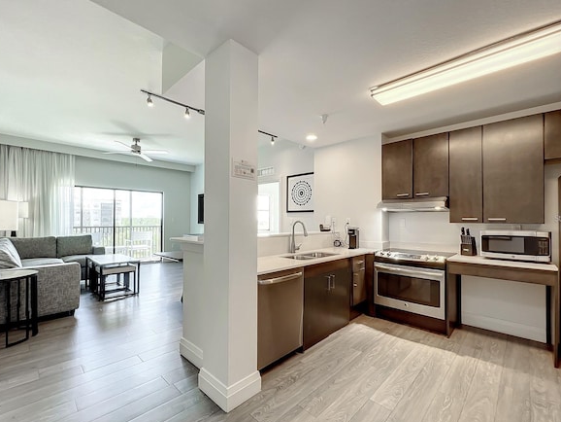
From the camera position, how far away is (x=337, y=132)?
12.4 ft

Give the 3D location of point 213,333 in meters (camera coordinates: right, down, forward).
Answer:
(-0.50, 0.90, 1.92)

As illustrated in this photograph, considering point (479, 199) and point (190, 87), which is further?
point (479, 199)

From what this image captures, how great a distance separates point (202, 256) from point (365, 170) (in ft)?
9.06

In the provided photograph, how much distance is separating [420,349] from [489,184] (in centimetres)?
197

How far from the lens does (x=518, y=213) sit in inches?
110

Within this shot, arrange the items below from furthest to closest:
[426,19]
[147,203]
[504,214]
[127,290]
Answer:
1. [147,203]
2. [127,290]
3. [504,214]
4. [426,19]

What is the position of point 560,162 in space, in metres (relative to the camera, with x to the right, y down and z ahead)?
(2.87, -0.49, 2.70)

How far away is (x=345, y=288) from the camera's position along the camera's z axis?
3.09 m

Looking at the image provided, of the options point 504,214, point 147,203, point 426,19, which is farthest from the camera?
point 147,203

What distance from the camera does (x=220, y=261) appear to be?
185 cm

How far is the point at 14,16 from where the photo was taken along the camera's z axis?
2145 millimetres

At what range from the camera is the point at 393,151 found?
3.67 meters

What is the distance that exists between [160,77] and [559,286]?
4.60 meters

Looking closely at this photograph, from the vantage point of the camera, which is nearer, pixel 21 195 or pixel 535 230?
pixel 535 230

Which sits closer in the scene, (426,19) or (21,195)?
(426,19)

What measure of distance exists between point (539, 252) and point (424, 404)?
199cm

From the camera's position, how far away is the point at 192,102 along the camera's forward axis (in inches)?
111

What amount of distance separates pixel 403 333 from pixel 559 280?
1506 mm

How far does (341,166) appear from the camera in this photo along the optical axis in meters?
4.24

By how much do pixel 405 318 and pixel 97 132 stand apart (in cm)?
615

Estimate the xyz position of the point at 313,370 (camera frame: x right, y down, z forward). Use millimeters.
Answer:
(280, 1379, 2224)

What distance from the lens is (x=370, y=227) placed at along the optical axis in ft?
12.7
